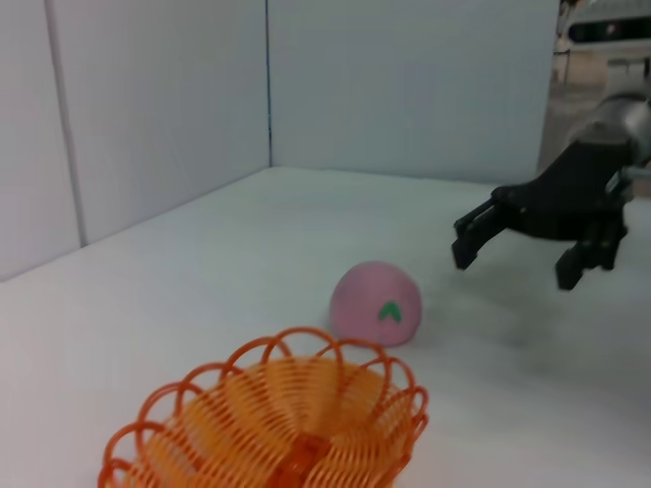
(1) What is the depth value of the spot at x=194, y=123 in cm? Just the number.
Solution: 71.6
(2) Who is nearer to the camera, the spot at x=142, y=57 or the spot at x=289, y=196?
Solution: spot at x=142, y=57
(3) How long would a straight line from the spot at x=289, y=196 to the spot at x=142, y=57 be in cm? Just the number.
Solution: 23.3
